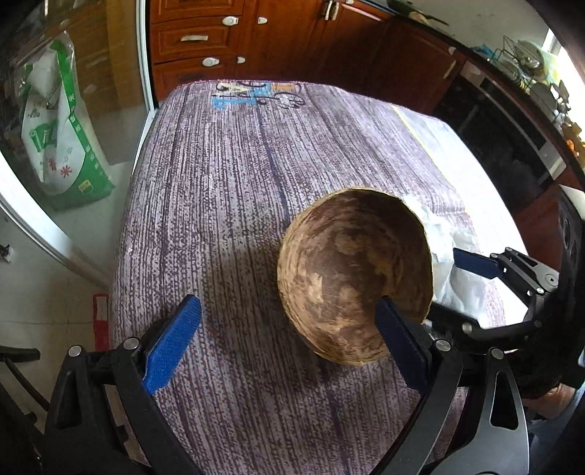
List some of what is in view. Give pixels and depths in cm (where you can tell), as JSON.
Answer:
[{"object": "brown bowl", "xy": [350, 270], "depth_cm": 14.5}, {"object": "purple striped tablecloth", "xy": [227, 204], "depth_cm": 15.2}, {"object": "table stand brown wooden cabinets", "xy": [277, 33]}]

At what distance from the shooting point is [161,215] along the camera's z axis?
0.448ft

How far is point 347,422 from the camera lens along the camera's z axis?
0.320 ft

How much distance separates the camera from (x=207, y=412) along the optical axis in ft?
0.290

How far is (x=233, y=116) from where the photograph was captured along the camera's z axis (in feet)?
0.676

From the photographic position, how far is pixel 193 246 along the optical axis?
0.433 ft

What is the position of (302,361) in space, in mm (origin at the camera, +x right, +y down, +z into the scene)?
(9, 71, 114)

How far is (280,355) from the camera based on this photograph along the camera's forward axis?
0.372 ft

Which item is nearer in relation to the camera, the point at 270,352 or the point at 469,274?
the point at 270,352

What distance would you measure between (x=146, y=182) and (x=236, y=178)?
0.072m

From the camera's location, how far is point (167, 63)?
69.1 cm

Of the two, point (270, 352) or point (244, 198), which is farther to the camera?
point (244, 198)

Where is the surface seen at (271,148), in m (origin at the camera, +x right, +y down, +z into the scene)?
(-0.013, -0.079, 0.190)

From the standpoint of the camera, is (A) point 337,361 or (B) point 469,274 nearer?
(A) point 337,361

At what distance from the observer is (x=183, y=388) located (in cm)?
9.2

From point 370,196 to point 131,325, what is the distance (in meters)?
0.166

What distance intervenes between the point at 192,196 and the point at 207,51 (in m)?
1.045

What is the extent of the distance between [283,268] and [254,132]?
0.146 metres
